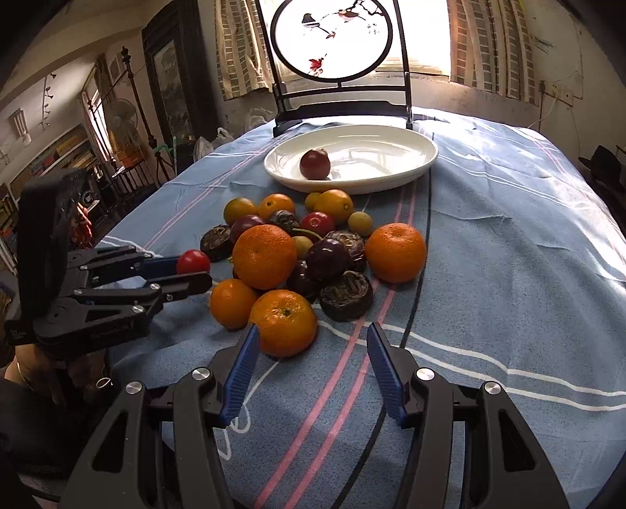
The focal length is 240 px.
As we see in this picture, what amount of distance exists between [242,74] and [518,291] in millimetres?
1461

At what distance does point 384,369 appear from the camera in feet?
0.288

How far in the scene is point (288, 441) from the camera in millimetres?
101

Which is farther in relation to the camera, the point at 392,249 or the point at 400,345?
the point at 392,249

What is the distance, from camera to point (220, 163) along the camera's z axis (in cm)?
46.6

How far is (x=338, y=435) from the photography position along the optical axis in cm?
10.0

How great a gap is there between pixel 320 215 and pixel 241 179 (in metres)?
0.215

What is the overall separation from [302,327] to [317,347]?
20 millimetres

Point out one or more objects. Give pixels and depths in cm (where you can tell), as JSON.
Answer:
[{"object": "small orange", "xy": [282, 322], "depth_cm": 13.6}, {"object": "tomato", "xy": [193, 261], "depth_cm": 17.7}, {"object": "black cable", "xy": [415, 301]}]

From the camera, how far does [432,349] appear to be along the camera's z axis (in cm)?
12.9

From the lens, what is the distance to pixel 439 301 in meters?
0.156

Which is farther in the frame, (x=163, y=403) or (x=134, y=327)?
(x=134, y=327)

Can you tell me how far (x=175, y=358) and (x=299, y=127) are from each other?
591mm

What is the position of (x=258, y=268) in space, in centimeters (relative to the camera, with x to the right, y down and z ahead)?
(-3.5, 0.1, 15.0)

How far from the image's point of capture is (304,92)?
20.31 inches

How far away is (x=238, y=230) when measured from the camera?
0.213m

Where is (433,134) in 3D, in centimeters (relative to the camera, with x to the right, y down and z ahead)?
(26.4, -29.5, 43.0)

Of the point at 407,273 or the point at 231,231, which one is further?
the point at 231,231
